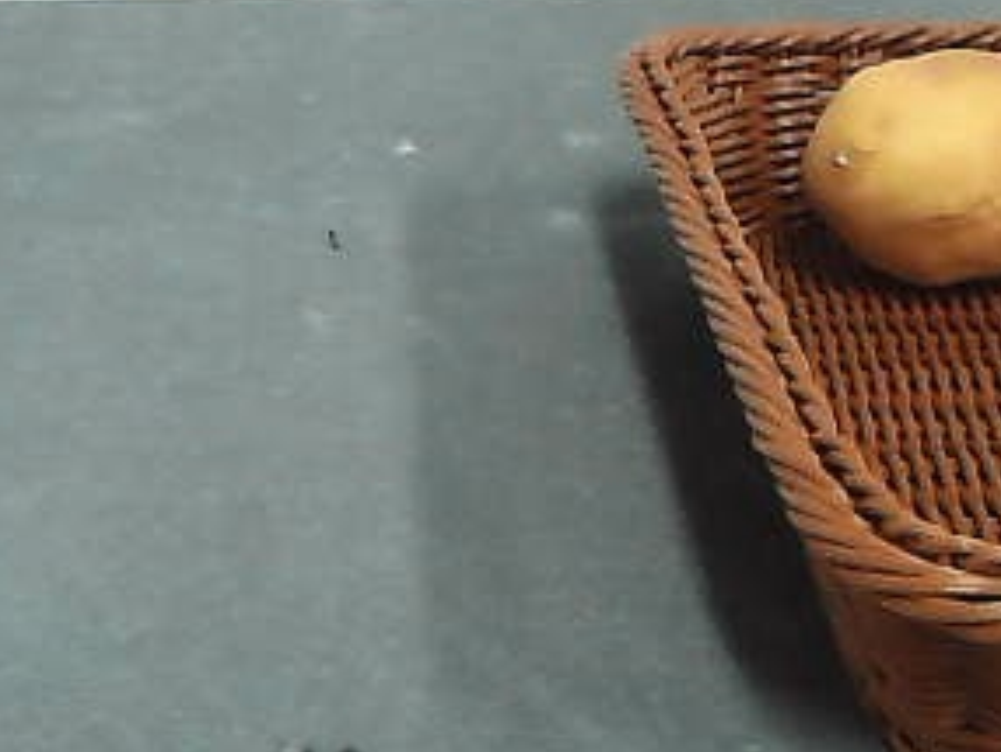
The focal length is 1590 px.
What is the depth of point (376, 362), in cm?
44.0
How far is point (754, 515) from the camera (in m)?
0.373
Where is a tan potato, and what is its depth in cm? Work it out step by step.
Pixel: (950, 166)
Edges: (960, 50), (960, 278)
Span in the image = 278 - 50 = 228 px
Actual span ~ 6.0 cm
Depth = focal length * actual span / span in the image = 1590 * 6.0 / 228 = 41.8 cm
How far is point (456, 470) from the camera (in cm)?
39.2
